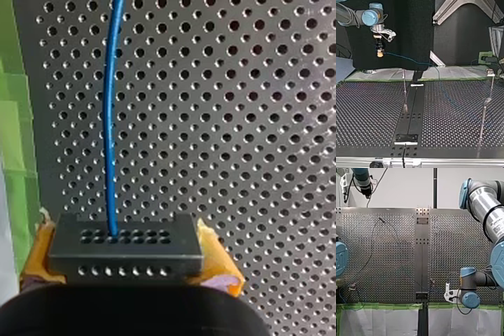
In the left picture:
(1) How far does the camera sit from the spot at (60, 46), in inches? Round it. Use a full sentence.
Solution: The spot at (60, 46) has a depth from the camera of 15in.
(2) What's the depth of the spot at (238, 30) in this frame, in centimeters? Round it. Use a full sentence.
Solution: Measured from the camera, the spot at (238, 30) is 37cm away.
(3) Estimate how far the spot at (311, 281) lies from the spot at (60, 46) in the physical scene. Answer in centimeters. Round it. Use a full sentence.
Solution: The spot at (311, 281) lies at a distance from the spot at (60, 46) of about 36cm.
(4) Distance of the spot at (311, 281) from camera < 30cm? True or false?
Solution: False.
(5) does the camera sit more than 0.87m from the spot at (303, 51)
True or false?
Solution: False.
